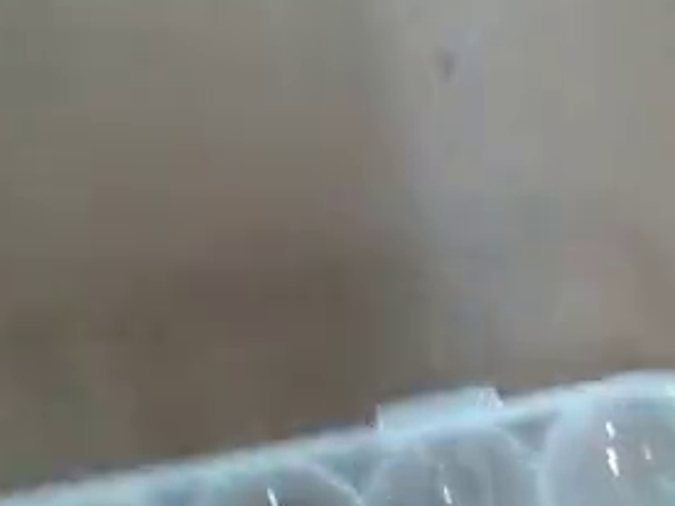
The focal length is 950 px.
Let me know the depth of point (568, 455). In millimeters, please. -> Close to 252 mm.
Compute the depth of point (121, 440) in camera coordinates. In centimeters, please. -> About 27.2 cm from the camera.
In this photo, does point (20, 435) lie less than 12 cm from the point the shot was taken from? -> nope
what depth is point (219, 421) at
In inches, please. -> Around 10.7 in.
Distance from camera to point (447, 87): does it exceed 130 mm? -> yep
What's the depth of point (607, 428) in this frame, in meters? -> Roughly 0.255 m.
